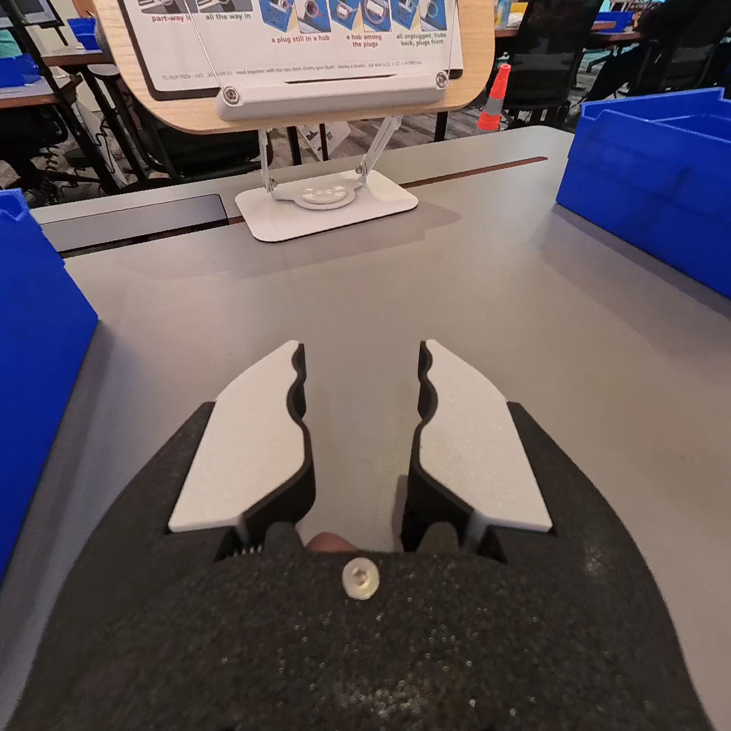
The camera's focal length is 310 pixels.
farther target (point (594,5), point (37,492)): point (594,5)
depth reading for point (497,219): 39 centimetres
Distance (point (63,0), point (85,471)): 533 centimetres
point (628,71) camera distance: 262 centimetres
